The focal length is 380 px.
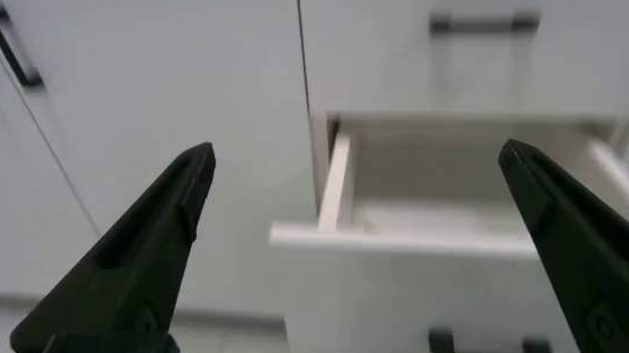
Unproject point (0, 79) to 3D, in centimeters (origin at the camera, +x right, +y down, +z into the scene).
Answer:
(-39.4, -12.2, 48.9)

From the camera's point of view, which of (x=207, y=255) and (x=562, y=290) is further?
(x=207, y=255)

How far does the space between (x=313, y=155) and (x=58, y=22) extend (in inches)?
12.82

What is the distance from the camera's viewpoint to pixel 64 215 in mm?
602

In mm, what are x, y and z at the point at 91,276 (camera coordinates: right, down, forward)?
(-47, 21, 80)

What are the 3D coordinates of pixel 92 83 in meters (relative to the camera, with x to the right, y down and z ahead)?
(-0.271, -0.114, 0.469)

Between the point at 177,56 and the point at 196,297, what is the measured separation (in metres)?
0.43

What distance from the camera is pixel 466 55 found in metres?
0.39

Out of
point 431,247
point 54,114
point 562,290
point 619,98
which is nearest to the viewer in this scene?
point 562,290

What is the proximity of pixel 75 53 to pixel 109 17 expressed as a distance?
0.230 feet

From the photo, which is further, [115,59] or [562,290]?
[115,59]

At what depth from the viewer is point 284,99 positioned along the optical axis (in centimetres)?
44.2

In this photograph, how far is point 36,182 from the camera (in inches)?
22.53

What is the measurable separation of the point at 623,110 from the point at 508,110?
0.406ft

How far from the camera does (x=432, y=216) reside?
1.771ft

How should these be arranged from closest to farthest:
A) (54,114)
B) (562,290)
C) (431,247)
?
1. (562,290)
2. (431,247)
3. (54,114)

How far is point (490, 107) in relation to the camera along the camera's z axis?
0.41 m

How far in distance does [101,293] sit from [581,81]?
18.35 inches

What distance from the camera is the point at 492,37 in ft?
1.22

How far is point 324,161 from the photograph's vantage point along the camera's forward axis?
18.87 inches

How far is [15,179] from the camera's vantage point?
575 millimetres

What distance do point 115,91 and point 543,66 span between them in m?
0.49

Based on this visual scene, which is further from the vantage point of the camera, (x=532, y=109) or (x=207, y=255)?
(x=207, y=255)
